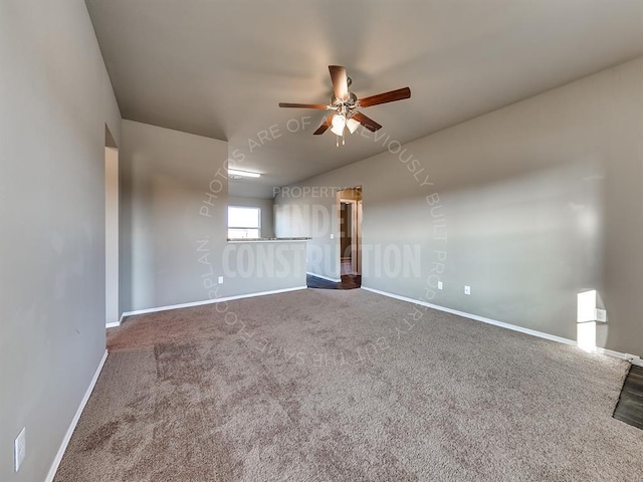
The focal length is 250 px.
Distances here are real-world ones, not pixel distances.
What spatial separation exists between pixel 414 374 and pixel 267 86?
9.85ft

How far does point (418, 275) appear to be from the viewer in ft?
13.3

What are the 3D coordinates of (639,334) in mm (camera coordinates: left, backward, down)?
(-2758, -2201, 815)

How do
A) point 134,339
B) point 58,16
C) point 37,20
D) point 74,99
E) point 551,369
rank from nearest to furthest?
point 37,20 → point 58,16 → point 74,99 → point 551,369 → point 134,339

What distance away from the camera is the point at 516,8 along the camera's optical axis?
5.58 ft

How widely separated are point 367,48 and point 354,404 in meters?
2.65

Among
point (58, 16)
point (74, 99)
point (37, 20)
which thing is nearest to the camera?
point (37, 20)

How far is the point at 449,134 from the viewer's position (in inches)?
142

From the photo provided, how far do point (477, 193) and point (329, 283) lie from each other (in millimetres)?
3377

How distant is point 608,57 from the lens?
217 centimetres

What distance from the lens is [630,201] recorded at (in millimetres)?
2230

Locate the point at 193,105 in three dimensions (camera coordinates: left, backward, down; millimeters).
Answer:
(1519, -3010, -1602)

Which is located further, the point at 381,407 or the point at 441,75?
the point at 441,75

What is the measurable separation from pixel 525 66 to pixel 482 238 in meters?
1.84

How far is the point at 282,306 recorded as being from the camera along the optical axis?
388 cm

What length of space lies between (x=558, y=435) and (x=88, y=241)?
3.18 meters

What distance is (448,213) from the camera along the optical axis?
12.0ft

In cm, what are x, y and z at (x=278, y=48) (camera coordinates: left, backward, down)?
(35, -208, -157)

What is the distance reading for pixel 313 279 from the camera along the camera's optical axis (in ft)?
20.1

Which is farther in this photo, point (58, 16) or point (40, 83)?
point (58, 16)

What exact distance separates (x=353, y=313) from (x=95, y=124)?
334cm

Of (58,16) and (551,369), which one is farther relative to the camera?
(551,369)

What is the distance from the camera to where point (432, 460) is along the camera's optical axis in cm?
125
